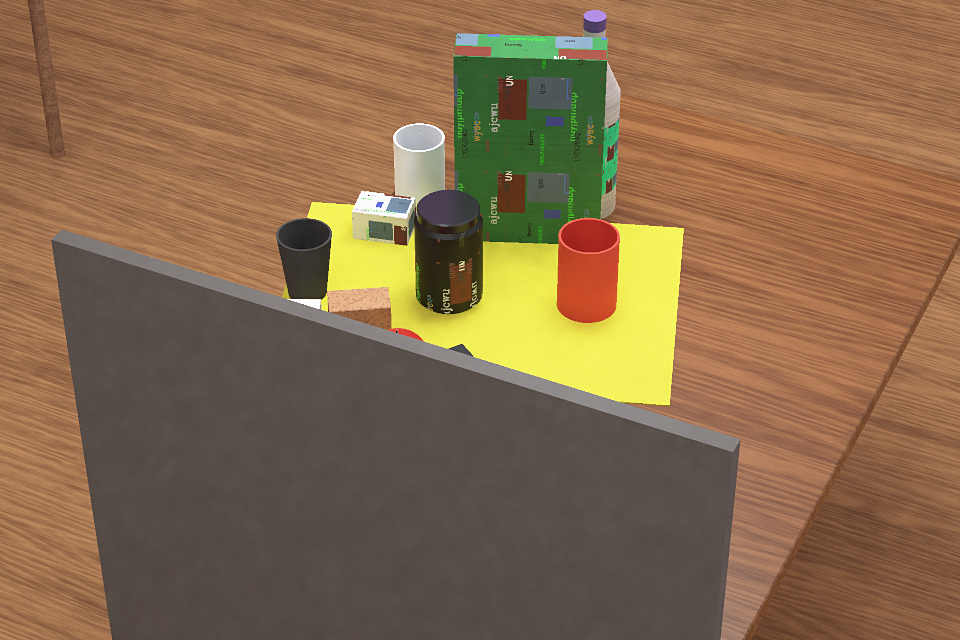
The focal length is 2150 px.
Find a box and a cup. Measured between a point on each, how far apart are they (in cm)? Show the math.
Box: pixel (383, 218), depth ≈ 288.7 cm
Cup: pixel (305, 257), depth ≈ 274.8 cm
Offset across the image ≈ 10.9 cm
Depth offset = 288.7 - 274.8 = 13.9 cm
Total distance = sqrt(offset across the image^2 + depth offset^2) = sqrt(10.9^2 + 13.9^2) = 17.7 cm
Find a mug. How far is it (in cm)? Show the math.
Location: (588, 270)
Opposite edges: (586, 322), (589, 218)
Size in pixels = sqrt((589 - 586)^2 + (322 - 218)^2) = 104 px
Actual size ≈ 13.4 cm
Depth = focal length * actual size / size in pixels = 2150 * 13.4 / 104 = 277.0 cm
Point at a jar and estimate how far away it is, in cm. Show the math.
Location: (448, 252)
Opposite edges: (448, 190), (448, 313)
Size in pixels = 313 - 190 = 123 px
Actual size ≈ 16.0 cm
Depth = focal length * actual size / size in pixels = 2150 * 16.0 / 123 = 279.7 cm
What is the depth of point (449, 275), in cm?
274.3
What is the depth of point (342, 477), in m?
2.27
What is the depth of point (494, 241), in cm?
291.3
